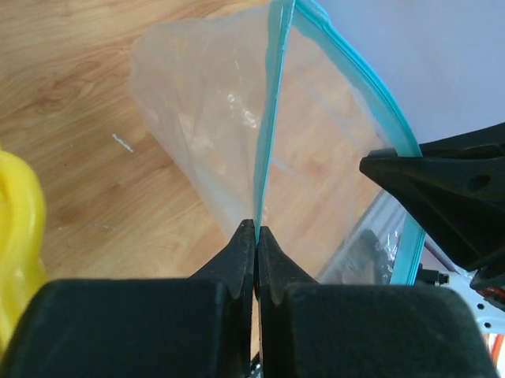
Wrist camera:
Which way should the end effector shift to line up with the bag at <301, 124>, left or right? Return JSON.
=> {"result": "right"}
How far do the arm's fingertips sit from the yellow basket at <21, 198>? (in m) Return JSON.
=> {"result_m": 0.094}
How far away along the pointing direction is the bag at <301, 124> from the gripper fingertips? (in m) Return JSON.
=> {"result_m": 0.299}
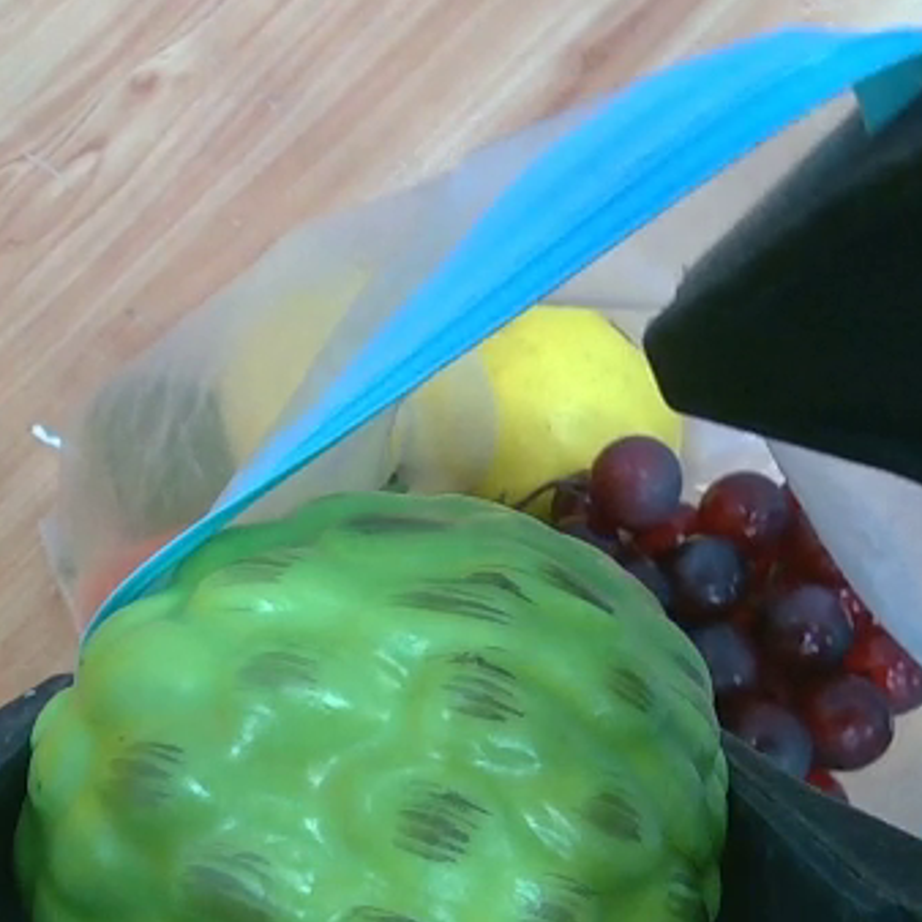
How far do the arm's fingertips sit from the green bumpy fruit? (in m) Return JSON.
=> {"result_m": 0.065}
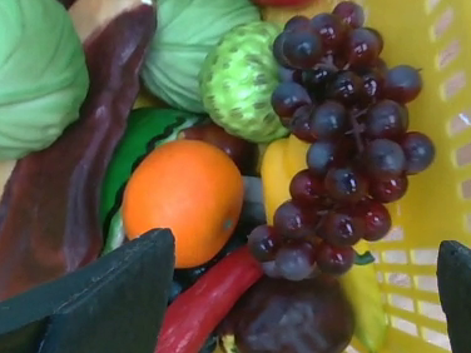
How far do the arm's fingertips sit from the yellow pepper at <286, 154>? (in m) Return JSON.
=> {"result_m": 0.149}
